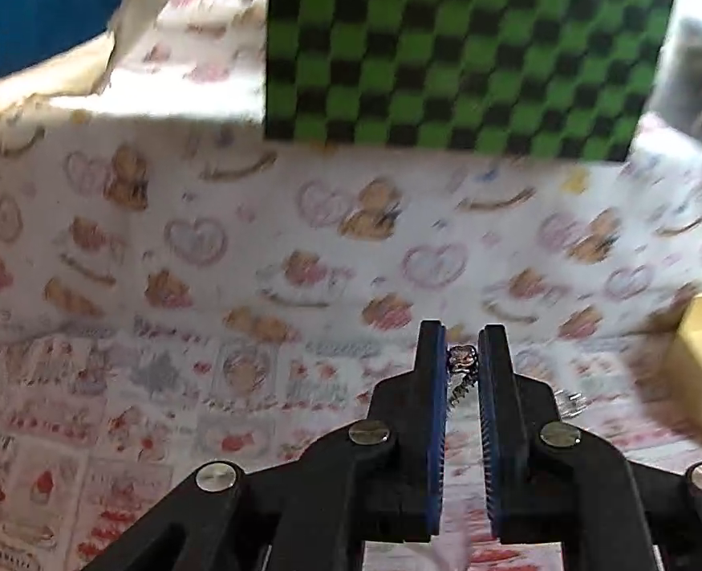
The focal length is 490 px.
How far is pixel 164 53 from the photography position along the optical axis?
0.29 metres

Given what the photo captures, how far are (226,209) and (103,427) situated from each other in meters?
0.14

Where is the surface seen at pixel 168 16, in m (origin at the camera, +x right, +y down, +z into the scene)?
(-0.130, -0.169, 0.278)

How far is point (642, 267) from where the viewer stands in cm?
27.6

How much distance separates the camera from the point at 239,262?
0.27 meters

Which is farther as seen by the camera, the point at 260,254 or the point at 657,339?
the point at 657,339

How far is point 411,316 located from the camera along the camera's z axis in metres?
0.30

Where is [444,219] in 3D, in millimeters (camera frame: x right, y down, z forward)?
(49, -34, 253)

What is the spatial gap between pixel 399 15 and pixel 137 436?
23.8 centimetres

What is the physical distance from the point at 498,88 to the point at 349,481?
0.560ft

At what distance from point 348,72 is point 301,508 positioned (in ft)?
0.54

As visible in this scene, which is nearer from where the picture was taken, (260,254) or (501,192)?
(501,192)

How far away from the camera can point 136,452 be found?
232mm

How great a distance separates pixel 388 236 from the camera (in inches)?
10.16

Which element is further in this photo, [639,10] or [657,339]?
[657,339]

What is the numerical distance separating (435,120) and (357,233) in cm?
8.0

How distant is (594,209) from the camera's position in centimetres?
24.8

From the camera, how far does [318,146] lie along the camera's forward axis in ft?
0.74

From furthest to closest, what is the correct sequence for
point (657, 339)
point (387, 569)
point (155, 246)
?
1. point (657, 339)
2. point (155, 246)
3. point (387, 569)

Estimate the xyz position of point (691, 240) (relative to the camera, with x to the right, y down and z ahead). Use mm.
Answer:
(220, -23, 265)

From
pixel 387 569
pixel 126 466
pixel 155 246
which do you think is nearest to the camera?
pixel 387 569

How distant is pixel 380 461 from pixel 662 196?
25.5 cm

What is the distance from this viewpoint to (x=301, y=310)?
28.9 cm
